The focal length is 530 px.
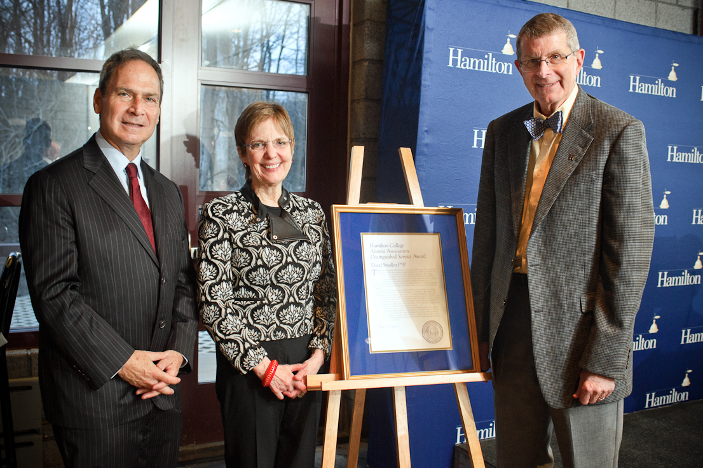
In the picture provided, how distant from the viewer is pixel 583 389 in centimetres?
145

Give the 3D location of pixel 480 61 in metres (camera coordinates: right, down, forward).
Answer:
(0.60, -0.79, 2.43)

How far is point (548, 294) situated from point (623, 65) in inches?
74.9

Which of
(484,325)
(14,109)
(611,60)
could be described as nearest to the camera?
(484,325)

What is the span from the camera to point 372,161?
268cm

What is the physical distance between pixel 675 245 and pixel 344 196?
1.93 meters

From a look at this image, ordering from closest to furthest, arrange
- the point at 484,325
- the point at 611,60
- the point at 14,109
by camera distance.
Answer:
the point at 484,325 → the point at 14,109 → the point at 611,60

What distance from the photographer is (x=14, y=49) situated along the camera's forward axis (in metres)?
2.27

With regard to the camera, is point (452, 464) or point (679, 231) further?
point (679, 231)

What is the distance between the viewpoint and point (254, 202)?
1656 millimetres

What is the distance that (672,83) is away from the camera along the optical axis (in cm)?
295

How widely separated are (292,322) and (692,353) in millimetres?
2692

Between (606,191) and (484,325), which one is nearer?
(606,191)

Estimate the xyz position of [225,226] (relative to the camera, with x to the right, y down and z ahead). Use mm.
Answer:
(-376, -22, 1591)

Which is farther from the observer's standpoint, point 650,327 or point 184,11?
point 650,327

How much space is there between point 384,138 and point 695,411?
91.4 inches

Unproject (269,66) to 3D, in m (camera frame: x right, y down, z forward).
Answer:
(-0.40, -0.83, 2.63)

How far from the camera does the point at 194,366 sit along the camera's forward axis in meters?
2.63

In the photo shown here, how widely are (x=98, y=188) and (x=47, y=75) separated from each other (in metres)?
1.25

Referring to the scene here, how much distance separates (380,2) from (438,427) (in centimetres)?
207

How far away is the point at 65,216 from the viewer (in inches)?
54.1

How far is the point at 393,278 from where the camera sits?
1711 mm

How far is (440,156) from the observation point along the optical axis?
2.37 metres
